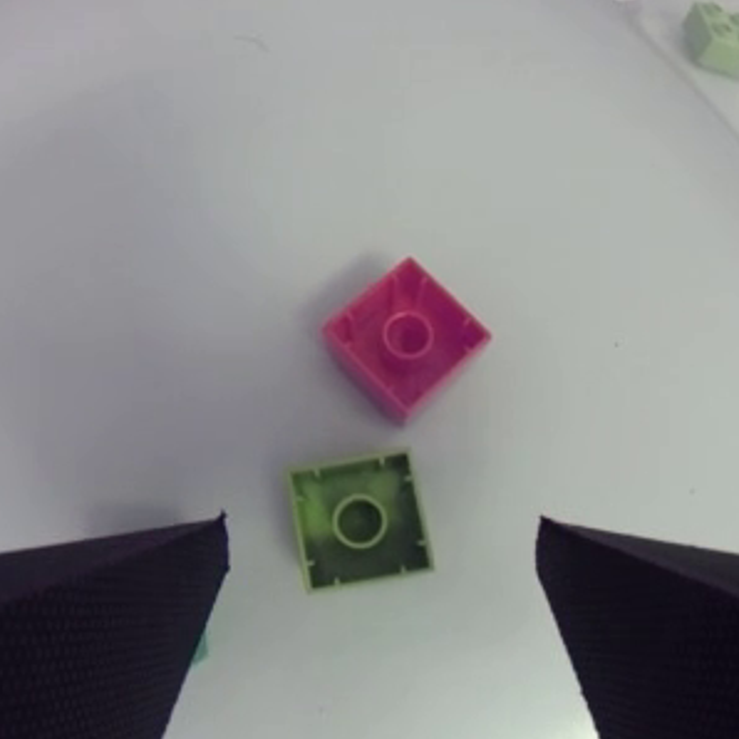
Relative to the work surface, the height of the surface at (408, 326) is 18mm.
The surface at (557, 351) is 0mm above the work surface.
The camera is 159mm above the work surface.
